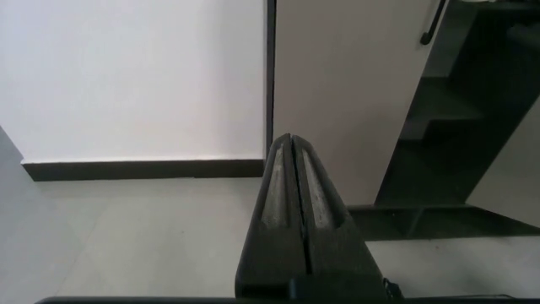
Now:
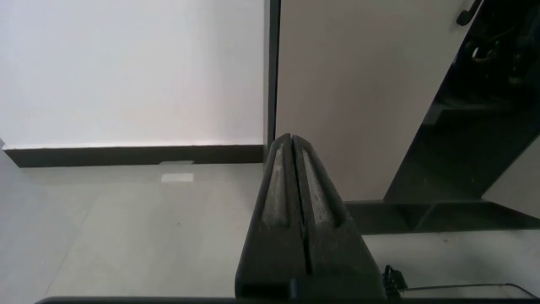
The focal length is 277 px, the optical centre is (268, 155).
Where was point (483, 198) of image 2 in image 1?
[467, 203]
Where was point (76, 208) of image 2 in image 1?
[86, 218]
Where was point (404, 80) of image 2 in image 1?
[382, 90]
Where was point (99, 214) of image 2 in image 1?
[108, 223]
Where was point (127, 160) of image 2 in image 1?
[136, 175]
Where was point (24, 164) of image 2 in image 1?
[39, 178]
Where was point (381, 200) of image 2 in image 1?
[372, 205]
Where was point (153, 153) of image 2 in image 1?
[160, 167]
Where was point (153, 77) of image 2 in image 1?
[164, 96]
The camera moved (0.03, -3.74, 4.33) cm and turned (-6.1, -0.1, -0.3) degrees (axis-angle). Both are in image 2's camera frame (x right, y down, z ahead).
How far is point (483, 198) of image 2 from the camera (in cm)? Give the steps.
Match in image 1: (467, 203)
Lens distortion: small
With the camera's turn undone = (467, 203) rotated by (6.1, 0.1, 0.3) degrees = (465, 174)
Shift in y = 174 - 198 = -24 px
Pixels from centre = 174 - 155 = 19 px
Depth = (focal length · move down - pixels from centre · move ahead) / shift = (277 · (-3.74) - 19 · 4.33) / (-24) = (-1035.98 - 82.27) / (-24) = -1118.25 / (-24) = 46.6 cm
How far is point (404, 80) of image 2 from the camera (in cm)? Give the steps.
Match in image 1: (382, 90)
Lens distortion: small
With the camera's turn undone = (382, 90) rotated by (6.1, 0.1, 0.3) degrees = (387, 59)
Shift in y = 59 - 80 = -21 px
Pixels from centre = 59 - 155 = -96 px
Depth = (focal length · move down - pixels from centre · move ahead) / shift = (277 · (-3.74) - (-96) · 4.33) / (-21) = (-1035.98 - (-415.68)) / (-21) = -620.3 / (-21) = 29.5 cm
